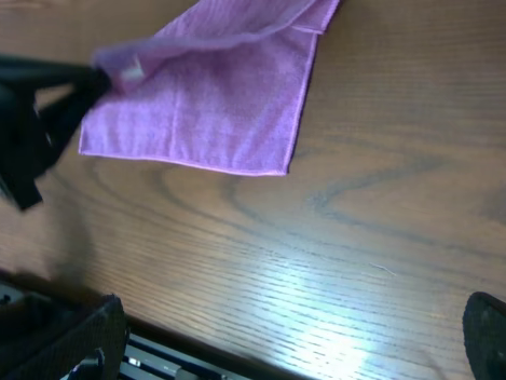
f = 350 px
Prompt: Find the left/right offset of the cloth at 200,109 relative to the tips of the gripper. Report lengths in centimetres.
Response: My estimate is 9.5 centimetres left.

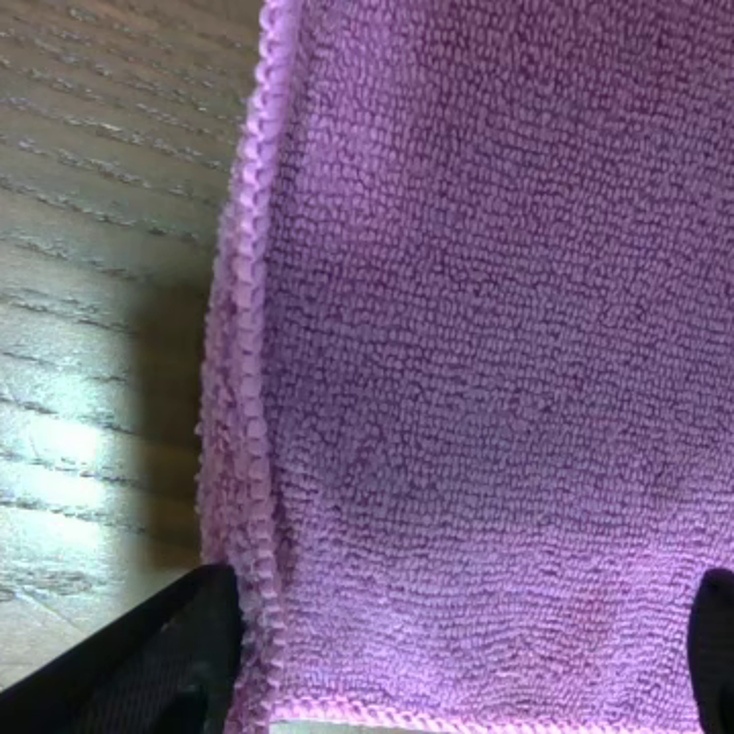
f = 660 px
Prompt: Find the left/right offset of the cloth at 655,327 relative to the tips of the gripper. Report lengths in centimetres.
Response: My estimate is 3.2 centimetres right.

